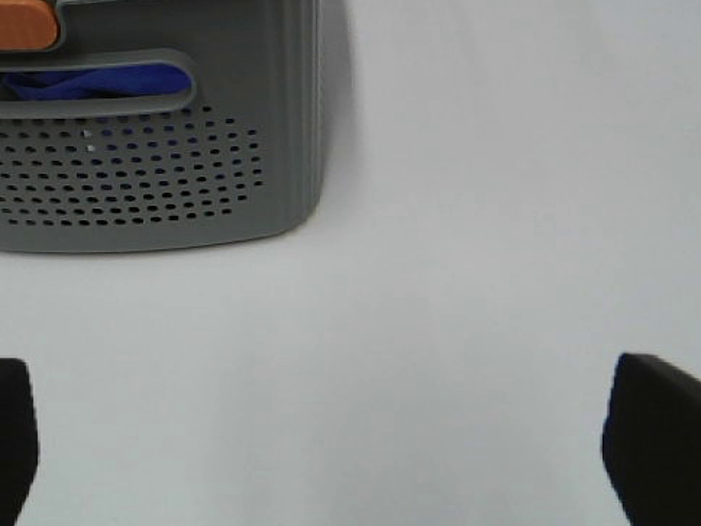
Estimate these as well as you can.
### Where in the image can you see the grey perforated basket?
(135, 171)

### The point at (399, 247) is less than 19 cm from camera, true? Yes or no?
no

